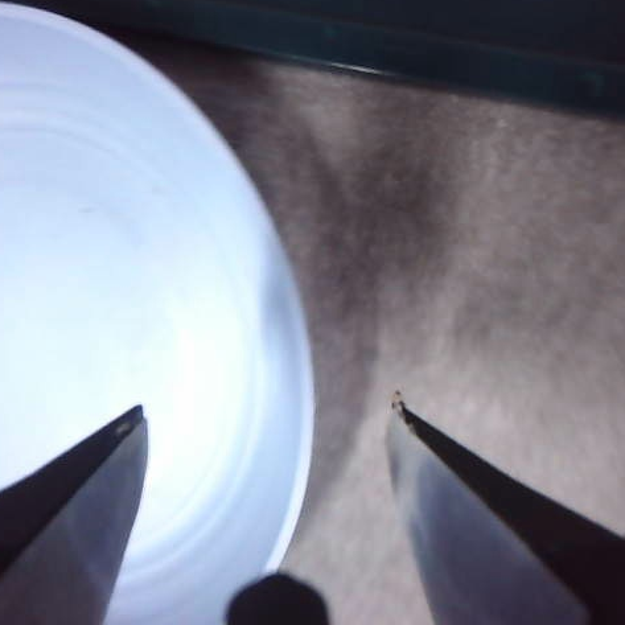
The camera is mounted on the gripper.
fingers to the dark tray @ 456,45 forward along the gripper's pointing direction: 4 centimetres
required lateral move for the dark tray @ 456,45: right
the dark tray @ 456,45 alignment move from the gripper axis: 4 centimetres to the right; 8 centimetres up
